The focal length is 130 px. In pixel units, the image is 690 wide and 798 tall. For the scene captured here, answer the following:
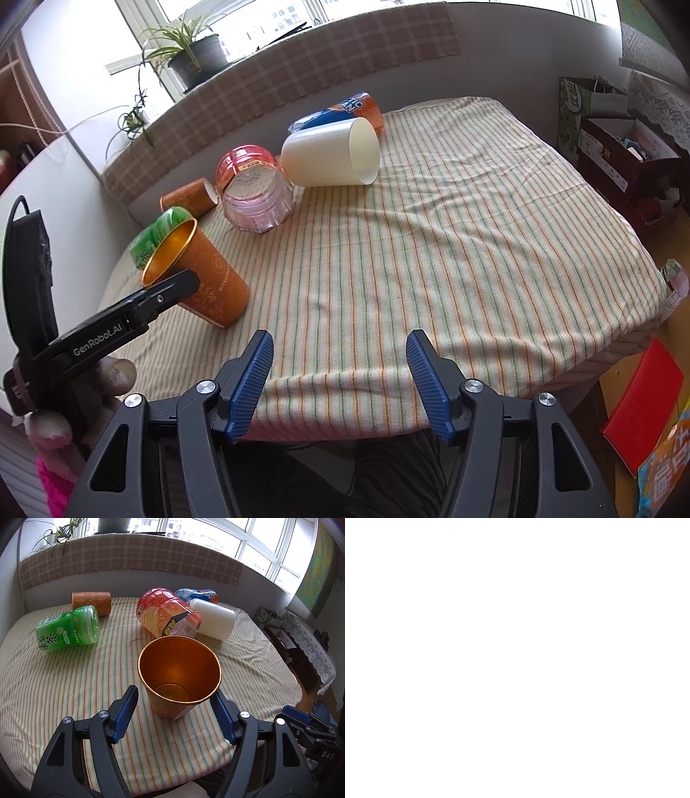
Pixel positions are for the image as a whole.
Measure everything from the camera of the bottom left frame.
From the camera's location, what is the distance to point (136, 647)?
223 millimetres

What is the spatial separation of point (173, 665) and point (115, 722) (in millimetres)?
95

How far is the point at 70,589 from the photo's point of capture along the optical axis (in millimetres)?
316

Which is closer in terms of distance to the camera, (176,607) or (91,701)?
(91,701)

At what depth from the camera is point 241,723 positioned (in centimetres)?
6.7

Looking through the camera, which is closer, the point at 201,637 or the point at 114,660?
the point at 114,660

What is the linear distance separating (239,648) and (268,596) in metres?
0.651

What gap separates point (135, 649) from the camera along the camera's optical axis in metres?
0.220

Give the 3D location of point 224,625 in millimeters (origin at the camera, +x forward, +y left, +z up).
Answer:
(244, -101, 56)

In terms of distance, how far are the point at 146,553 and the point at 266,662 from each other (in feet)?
1.562

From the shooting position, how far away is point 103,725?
0.063 m

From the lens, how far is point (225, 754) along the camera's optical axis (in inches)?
5.06

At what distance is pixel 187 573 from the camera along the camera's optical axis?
42.2 centimetres

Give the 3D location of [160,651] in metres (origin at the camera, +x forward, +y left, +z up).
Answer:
(0.133, 0.013, 0.003)

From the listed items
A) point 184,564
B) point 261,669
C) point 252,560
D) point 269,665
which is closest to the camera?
point 261,669

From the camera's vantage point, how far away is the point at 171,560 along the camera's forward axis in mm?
372

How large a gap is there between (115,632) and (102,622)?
0.165 feet
